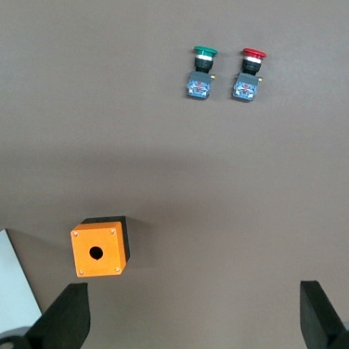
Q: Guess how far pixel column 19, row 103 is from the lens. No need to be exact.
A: 62 cm.
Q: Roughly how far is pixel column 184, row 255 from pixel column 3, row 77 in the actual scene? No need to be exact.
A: 42 cm.
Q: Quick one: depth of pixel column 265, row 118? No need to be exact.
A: 58 cm.
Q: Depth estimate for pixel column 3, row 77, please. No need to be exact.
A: 61 cm.
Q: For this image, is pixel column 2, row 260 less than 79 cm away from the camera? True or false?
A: True.
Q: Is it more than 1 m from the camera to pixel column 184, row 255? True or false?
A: False.
